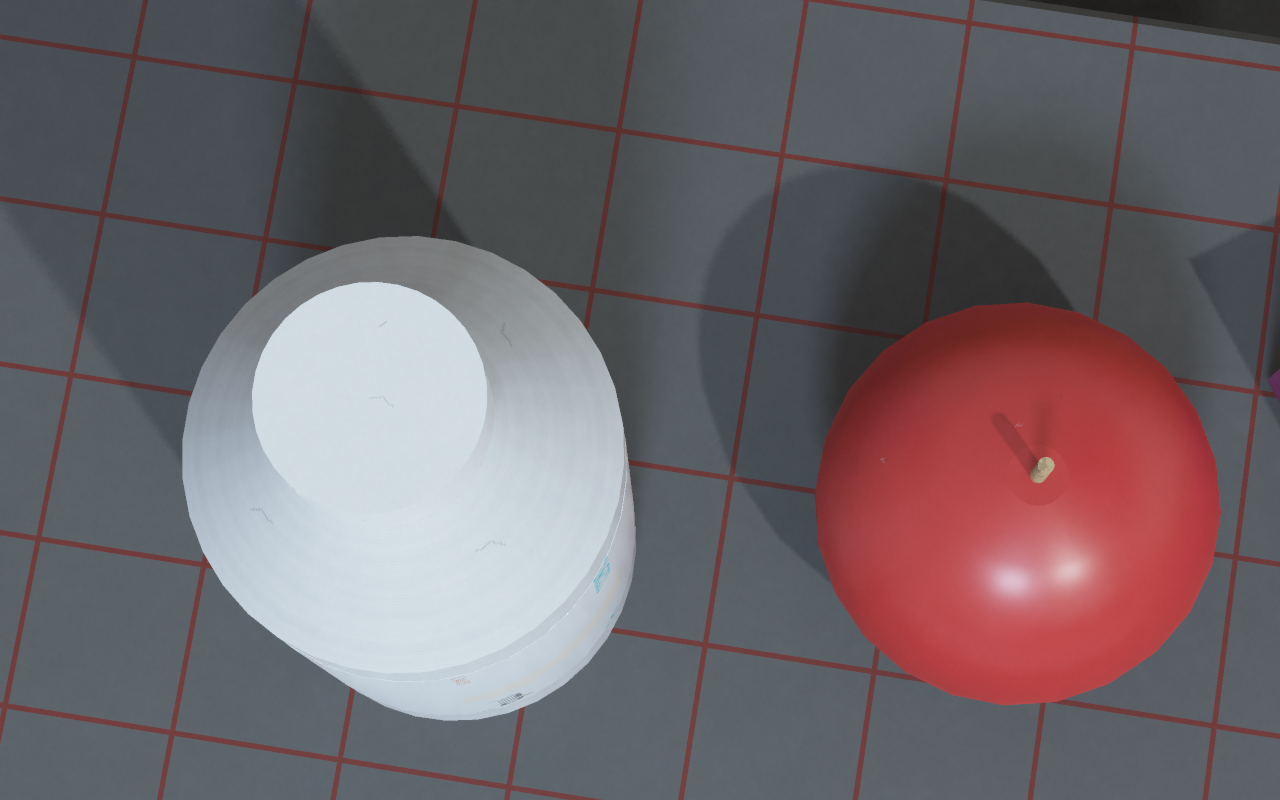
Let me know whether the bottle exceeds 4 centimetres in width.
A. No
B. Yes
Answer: B.
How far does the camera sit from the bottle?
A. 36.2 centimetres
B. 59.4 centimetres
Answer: A.
